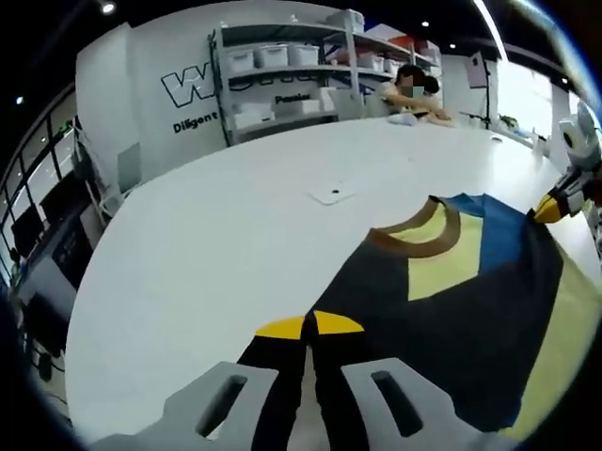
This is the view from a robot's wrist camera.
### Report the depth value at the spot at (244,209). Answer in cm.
27 cm

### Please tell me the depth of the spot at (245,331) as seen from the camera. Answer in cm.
13 cm

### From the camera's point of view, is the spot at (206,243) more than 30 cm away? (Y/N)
N

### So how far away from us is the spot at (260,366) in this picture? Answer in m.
0.06 m

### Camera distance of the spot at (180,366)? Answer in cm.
10 cm

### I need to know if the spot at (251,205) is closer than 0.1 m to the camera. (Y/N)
N

